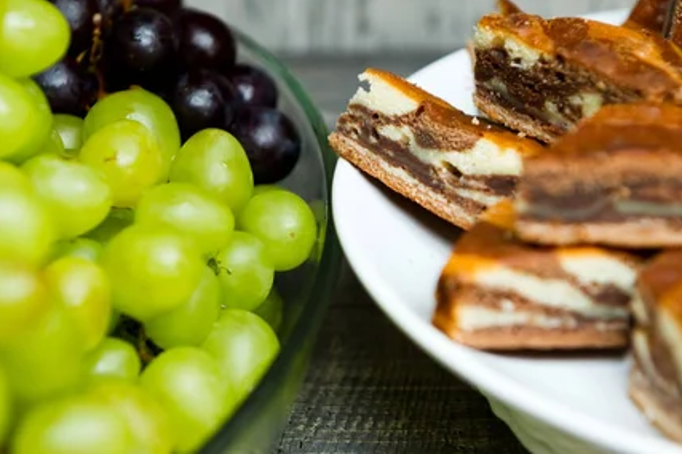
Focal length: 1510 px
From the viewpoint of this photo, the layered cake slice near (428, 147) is 15.1 in away.
